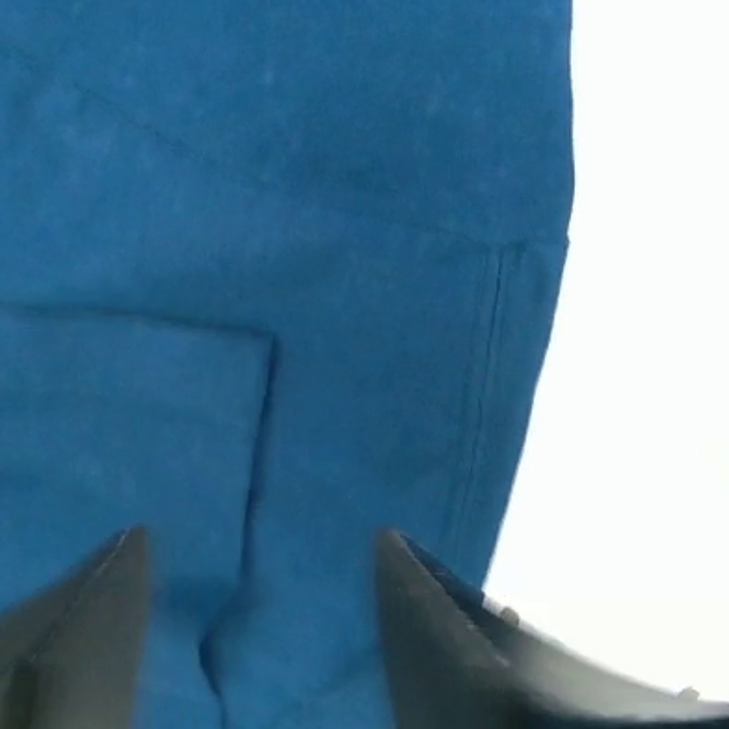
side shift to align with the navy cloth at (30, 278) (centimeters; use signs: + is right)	-6.1
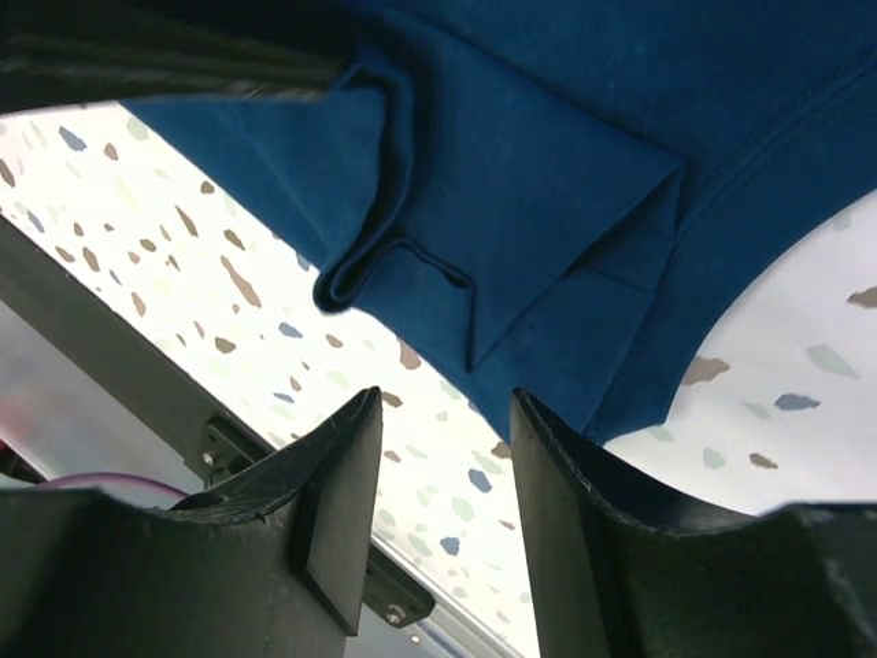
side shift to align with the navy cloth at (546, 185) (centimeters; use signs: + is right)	2.8
